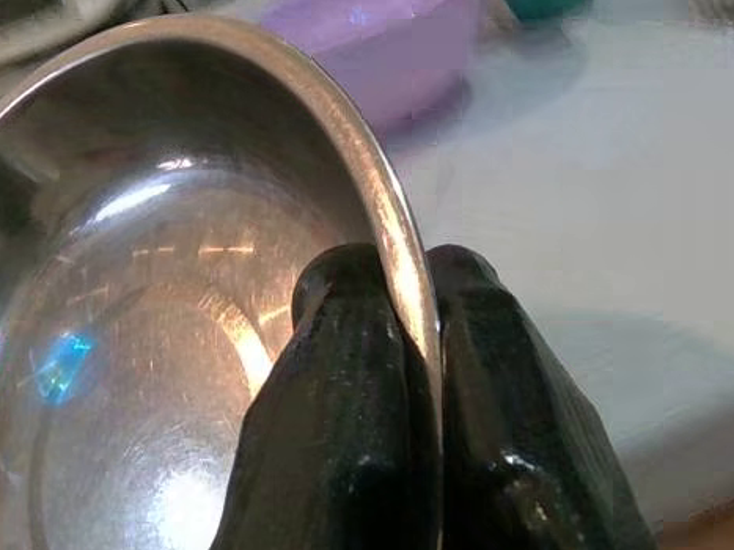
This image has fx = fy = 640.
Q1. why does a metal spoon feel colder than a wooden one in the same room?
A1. Metal conducts heat away from your hand faster than wood does, even though both are at the same temperature.

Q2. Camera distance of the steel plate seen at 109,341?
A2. 155 millimeters

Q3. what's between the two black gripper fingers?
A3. the rim of a shiny metal dish

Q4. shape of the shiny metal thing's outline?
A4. round, with a curved rim

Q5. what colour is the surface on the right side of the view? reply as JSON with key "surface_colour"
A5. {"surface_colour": "white"}

